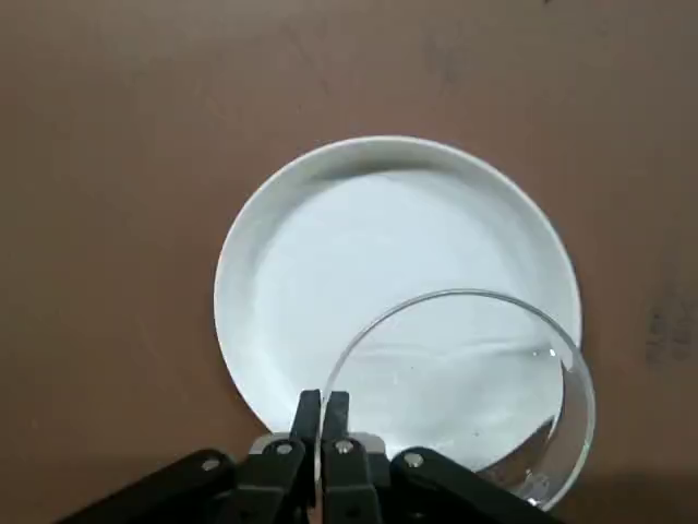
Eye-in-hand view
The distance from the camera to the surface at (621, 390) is 21.0cm.
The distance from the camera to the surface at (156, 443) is 29.1cm.
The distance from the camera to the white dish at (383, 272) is 22.6cm.
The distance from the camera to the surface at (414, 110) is 20.8cm.
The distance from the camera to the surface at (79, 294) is 28.1cm.
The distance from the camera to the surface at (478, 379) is 22.3cm.
